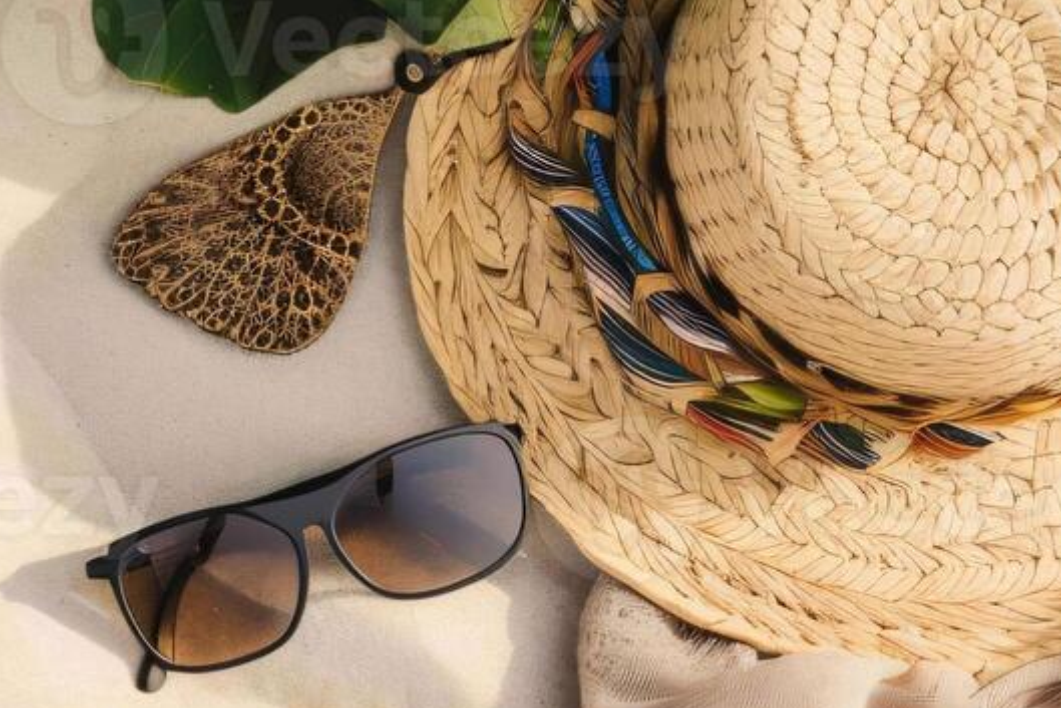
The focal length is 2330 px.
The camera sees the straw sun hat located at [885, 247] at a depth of 71.9 centimetres.
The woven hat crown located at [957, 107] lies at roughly 72.5 centimetres from the camera.
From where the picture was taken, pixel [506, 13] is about 77.9 centimetres away.
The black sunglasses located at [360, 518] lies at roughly 80.8 centimetres from the camera.
